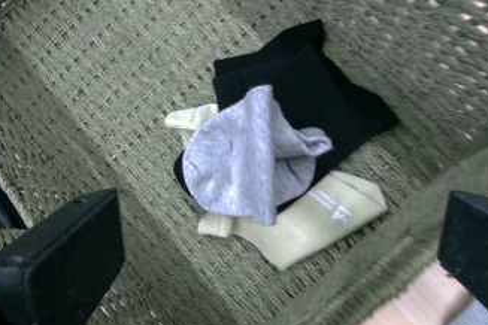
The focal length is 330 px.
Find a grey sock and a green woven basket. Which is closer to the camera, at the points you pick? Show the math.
Grey sock: pixel (248, 161), depth ≈ 18.8 cm
Green woven basket: pixel (60, 91), depth ≈ 29.1 cm
Depths: 18.8 < 29.1
Answer: grey sock
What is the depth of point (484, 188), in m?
0.131
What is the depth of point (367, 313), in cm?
12.5
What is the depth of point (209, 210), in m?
0.220
